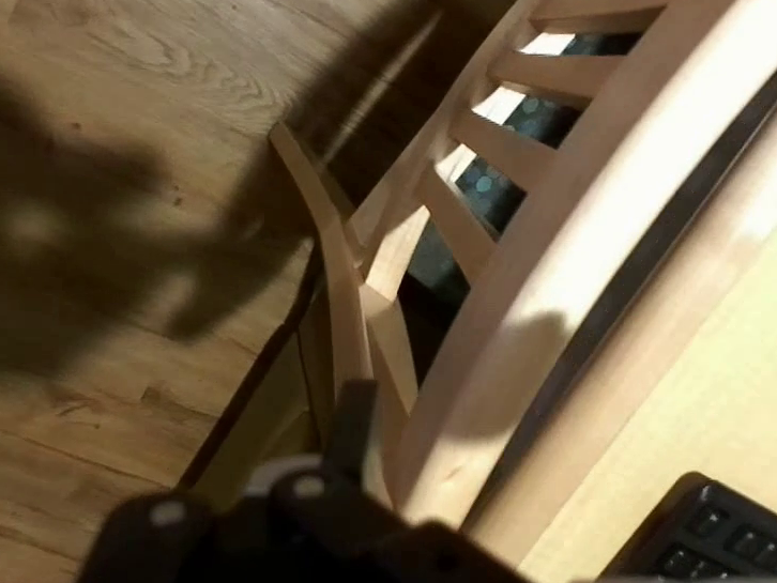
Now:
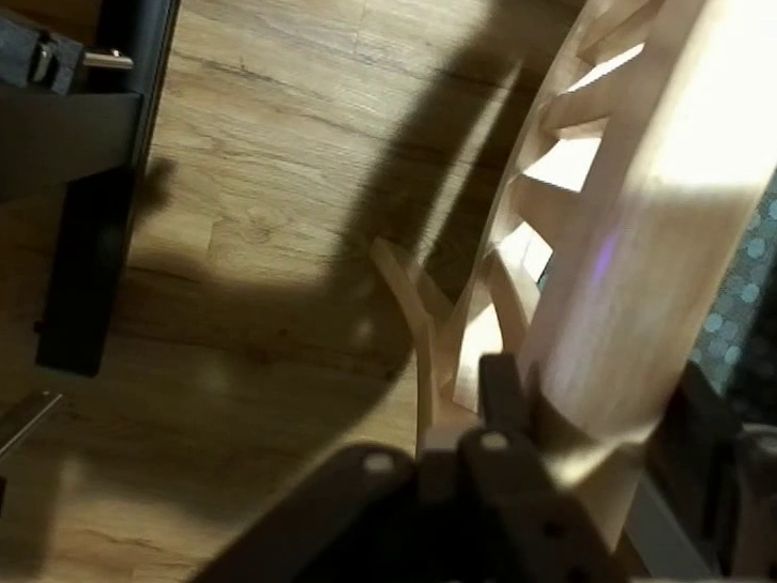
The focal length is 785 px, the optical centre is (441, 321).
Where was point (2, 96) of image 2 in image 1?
out of view
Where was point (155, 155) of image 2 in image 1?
out of view
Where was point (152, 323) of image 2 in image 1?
out of view
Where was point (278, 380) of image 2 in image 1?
[61, 173]
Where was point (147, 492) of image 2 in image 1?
out of view
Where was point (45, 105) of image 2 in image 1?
out of view
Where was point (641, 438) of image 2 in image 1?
moved
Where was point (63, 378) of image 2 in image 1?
out of view
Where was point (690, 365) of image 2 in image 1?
on the gripper
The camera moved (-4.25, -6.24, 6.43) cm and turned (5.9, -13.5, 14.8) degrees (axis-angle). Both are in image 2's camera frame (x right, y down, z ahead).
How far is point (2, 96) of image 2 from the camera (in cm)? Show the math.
In image 1: out of view, so can't triangulate
Depth by eye ~ 53.4 cm
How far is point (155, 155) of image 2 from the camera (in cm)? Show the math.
In image 1: out of view, so can't triangulate
Depth by eye ~ 97.3 cm
